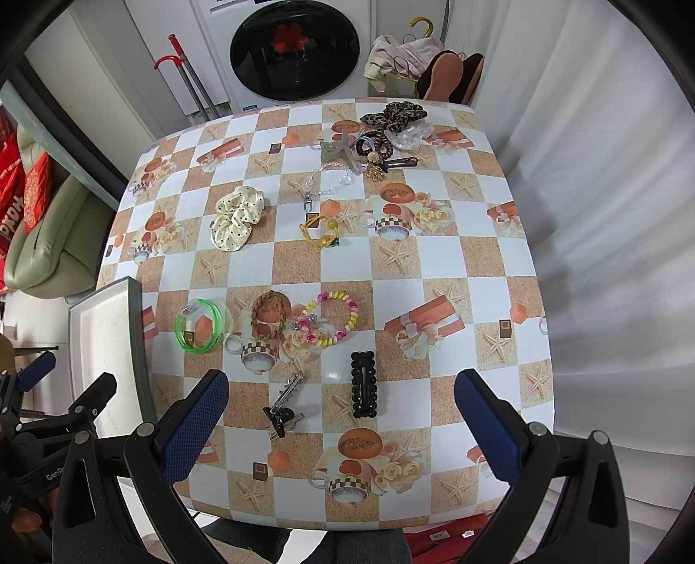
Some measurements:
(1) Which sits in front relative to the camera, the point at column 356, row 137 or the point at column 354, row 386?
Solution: the point at column 354, row 386
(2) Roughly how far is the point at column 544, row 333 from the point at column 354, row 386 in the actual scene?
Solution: 282 mm
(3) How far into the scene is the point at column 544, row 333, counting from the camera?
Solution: 303 mm
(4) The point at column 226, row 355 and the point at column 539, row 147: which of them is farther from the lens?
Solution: the point at column 539, row 147
